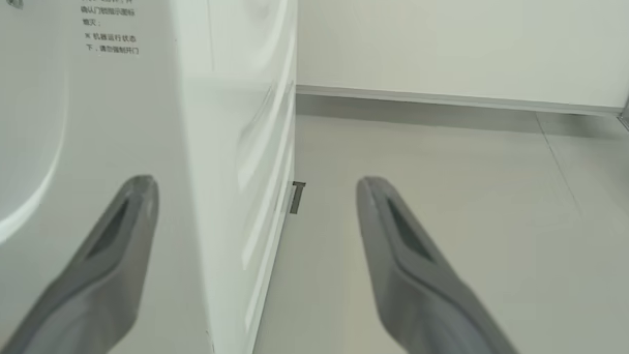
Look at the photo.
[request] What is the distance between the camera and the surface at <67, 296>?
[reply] 71 mm or so.
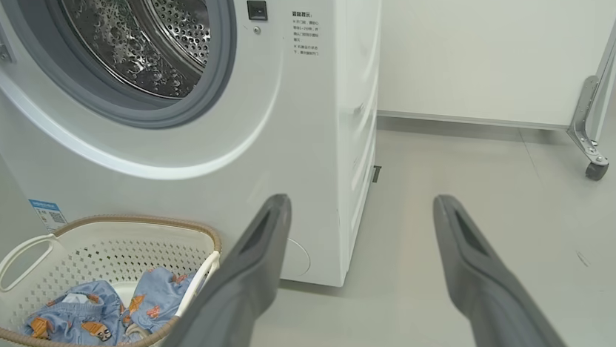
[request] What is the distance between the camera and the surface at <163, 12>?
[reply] 730 mm or so.
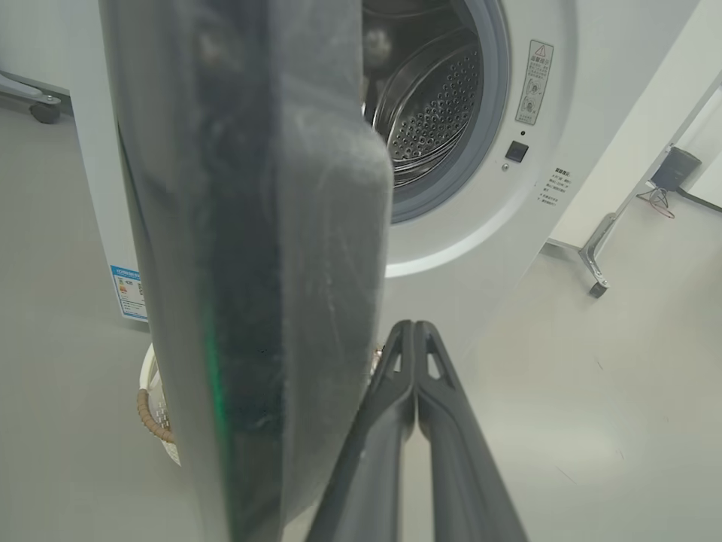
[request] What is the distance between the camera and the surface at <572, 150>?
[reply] 390 mm or so.
